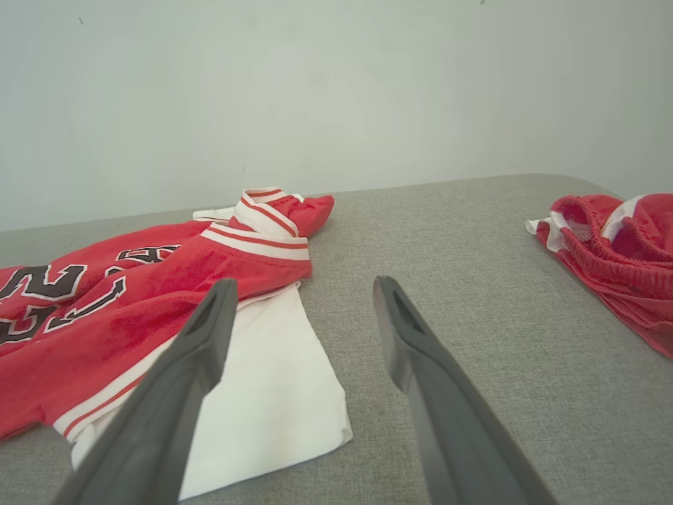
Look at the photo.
> As seen in the photo, which lies farther from the camera: pixel <295, 466> or the white sleeve near <268, 393>?
the white sleeve near <268, 393>
> Note to self: check how much farther pixel <28, 242> is from the camera than pixel <4, 301>. (Unit: inches)
5.7 inches
> how much further is pixel <100, 170> than pixel <501, 338> from the cam
(Unit: inches)
15.1 inches
> Depth to pixel <420, 155>, please. (Unit: inches)
24.0 inches
> I need to know: is pixel <112, 22> over 8 inches from the camera?
yep
> How much distance lies between the white sleeve near <268, 393> and pixel <420, 155>, point to point? (Unit: inches)
20.6 inches
> dist pixel <501, 338> to pixel <4, 301>? (Unit: inches)
13.9 inches
